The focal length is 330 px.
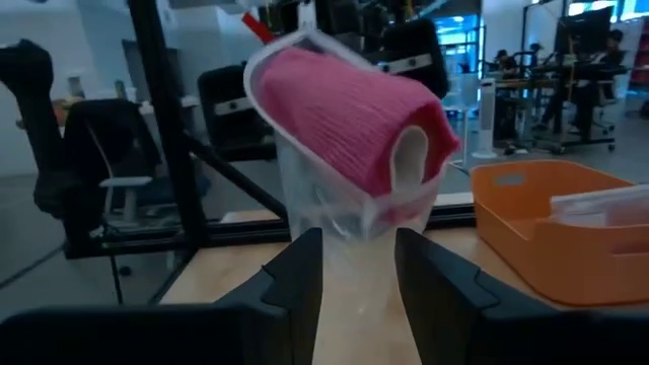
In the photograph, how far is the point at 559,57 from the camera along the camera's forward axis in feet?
11.832

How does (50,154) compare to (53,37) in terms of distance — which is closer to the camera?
(50,154)

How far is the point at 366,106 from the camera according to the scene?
4.43 inches

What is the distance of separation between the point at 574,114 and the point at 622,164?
0.878m

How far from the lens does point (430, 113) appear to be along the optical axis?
0.364 feet

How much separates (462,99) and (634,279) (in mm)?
3638

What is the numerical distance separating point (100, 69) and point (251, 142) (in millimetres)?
4918

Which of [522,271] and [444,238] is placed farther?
[444,238]

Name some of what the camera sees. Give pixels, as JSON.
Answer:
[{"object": "clear plastic bag", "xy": [349, 219]}]

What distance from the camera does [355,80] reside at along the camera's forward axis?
12.2 cm

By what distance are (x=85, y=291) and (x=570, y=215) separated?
2.430 meters

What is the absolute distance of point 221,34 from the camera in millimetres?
4632

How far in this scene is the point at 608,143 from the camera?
12.587 feet

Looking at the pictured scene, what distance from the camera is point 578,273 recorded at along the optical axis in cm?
38.9

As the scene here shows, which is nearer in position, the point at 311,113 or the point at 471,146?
the point at 311,113

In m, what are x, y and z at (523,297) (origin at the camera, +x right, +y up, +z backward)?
(0.037, -0.022, -0.062)

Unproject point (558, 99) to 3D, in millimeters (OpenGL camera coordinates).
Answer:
(2642, 964, -3738)

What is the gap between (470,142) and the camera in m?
3.904
